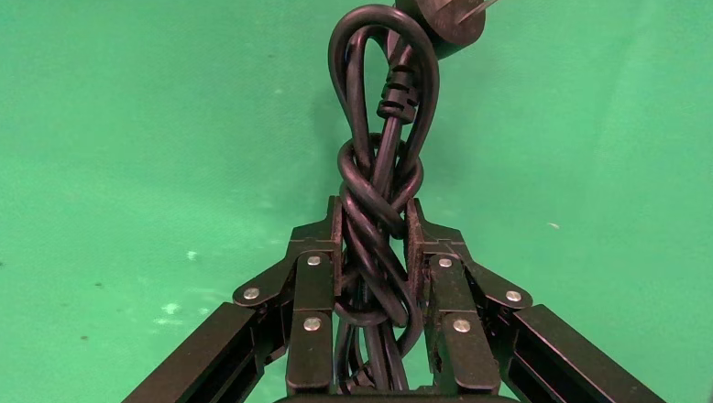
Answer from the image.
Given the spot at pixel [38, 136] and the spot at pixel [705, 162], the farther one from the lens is the spot at pixel [705, 162].
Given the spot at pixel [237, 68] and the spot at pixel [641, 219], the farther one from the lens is the spot at pixel [641, 219].
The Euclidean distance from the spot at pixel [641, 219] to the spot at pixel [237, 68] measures 225mm.
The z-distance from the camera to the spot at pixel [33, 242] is 191mm.
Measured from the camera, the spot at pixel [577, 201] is 212mm away.
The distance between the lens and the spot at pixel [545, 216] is 212mm.
